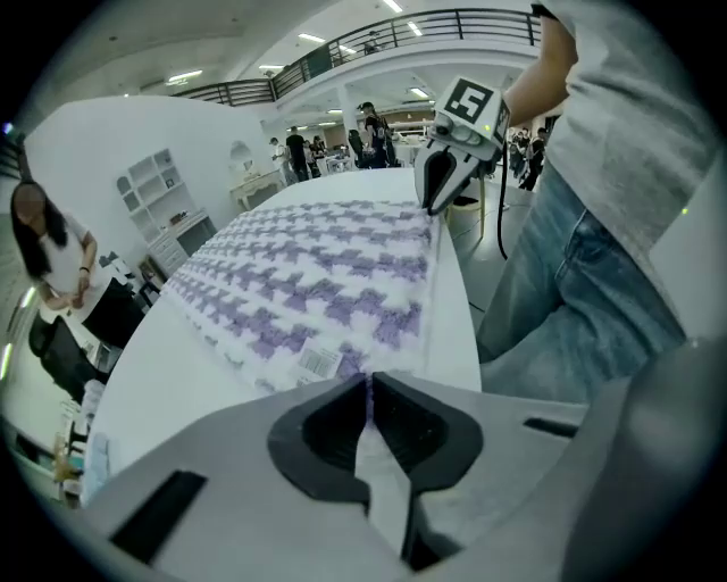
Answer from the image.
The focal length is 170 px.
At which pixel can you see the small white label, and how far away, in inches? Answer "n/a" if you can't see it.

<318, 362>, 4.8 inches

